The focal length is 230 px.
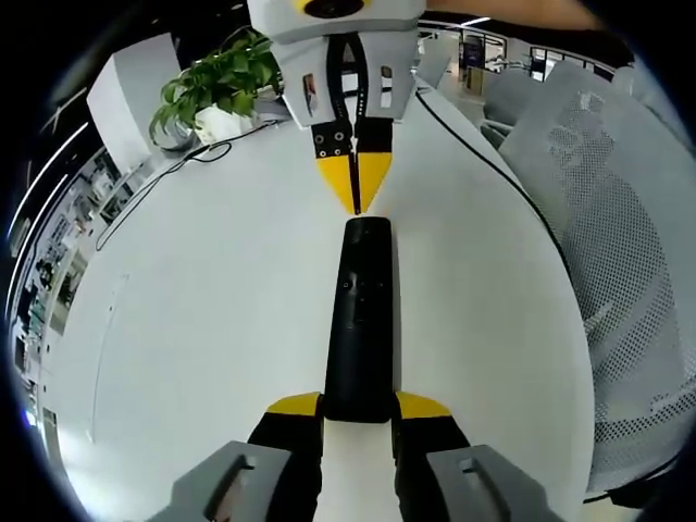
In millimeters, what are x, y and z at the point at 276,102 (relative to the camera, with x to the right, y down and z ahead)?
(-207, -434, 411)

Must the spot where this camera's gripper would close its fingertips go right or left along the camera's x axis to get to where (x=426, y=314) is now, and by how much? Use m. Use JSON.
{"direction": "right", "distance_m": 0.048}

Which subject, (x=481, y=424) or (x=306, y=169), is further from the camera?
(x=306, y=169)

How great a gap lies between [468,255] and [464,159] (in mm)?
170

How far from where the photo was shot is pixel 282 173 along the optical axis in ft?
0.928

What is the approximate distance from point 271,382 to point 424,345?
0.353 ft

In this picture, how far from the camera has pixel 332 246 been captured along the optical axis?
0.644 feet

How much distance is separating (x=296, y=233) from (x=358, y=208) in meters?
0.077

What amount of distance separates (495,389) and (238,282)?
222 millimetres

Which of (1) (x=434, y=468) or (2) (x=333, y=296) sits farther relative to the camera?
(2) (x=333, y=296)

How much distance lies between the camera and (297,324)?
0.528ft

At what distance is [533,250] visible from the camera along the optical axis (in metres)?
0.169

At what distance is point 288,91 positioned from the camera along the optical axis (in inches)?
3.96

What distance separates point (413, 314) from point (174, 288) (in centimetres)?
25.3

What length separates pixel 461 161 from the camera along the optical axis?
25.3cm

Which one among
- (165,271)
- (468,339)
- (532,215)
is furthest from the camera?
(165,271)

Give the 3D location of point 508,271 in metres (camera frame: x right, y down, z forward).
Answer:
(0.122, -0.007, 0.162)

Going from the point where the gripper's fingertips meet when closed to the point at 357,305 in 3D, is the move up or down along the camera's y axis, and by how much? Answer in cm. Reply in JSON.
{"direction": "up", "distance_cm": 3.4}

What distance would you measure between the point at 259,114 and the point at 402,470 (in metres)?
0.646

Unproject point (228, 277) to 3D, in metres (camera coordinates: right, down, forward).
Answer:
(-0.126, -0.002, 0.194)

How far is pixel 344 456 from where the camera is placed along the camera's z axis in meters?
0.110

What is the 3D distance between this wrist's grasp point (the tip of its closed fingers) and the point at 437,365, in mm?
53

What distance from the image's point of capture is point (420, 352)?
140 mm

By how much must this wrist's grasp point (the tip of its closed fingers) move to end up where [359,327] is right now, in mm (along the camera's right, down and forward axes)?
(2, -21, 15)

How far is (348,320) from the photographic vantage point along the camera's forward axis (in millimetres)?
144

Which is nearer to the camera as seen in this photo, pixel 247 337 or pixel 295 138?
pixel 247 337

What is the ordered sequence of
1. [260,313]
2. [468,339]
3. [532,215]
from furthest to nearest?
[532,215]
[260,313]
[468,339]
